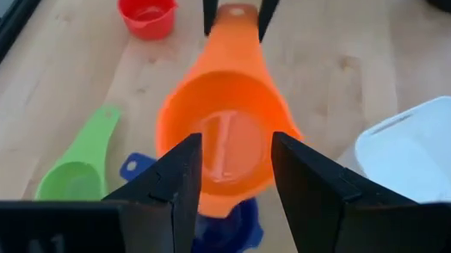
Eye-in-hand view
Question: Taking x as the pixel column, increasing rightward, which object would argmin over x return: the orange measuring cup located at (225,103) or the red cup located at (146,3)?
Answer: the red cup

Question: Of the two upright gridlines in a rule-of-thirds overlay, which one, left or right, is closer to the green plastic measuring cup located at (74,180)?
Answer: left

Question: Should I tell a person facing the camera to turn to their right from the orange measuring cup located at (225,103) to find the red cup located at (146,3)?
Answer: yes

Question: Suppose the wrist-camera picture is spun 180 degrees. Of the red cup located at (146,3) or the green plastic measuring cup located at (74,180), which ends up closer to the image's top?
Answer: the green plastic measuring cup

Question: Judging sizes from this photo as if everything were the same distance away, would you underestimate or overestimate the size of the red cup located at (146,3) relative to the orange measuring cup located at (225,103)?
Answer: underestimate

